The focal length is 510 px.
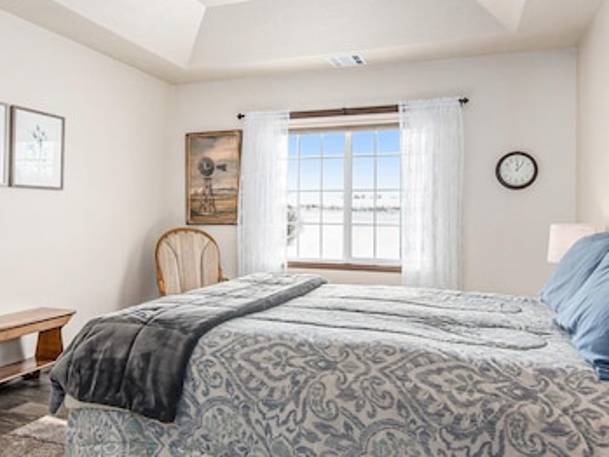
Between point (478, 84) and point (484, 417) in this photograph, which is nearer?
point (484, 417)

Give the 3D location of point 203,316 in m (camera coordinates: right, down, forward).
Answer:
(-0.39, 0.33, 1.92)

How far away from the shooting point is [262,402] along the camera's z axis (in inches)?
65.8

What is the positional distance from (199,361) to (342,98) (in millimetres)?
3335

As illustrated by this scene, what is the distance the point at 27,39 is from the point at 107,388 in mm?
2870

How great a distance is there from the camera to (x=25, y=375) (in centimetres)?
349

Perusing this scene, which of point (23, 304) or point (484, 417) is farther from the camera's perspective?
point (23, 304)

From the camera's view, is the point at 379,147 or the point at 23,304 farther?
the point at 379,147

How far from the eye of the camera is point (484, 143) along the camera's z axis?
4.21 metres

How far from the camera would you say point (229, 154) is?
16.1 ft

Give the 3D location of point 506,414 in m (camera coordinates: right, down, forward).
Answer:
(0.55, 0.51, 1.44)

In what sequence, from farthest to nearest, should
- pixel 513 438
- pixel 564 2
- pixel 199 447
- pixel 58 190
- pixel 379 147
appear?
pixel 379 147 → pixel 58 190 → pixel 564 2 → pixel 199 447 → pixel 513 438

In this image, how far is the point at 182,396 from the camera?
1748mm

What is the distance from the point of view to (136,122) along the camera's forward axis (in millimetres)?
4672

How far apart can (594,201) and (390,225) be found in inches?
64.4

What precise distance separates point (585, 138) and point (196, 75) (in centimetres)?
331

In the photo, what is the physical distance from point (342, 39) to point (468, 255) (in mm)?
2009

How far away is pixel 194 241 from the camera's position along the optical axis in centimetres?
483

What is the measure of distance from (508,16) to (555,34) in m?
0.48

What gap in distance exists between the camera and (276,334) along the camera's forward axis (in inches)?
70.8

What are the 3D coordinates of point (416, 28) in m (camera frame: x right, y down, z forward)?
(0.82, -1.48, 3.80)

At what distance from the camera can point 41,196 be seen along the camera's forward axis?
3.71 m

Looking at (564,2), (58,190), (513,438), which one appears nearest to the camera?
(513,438)
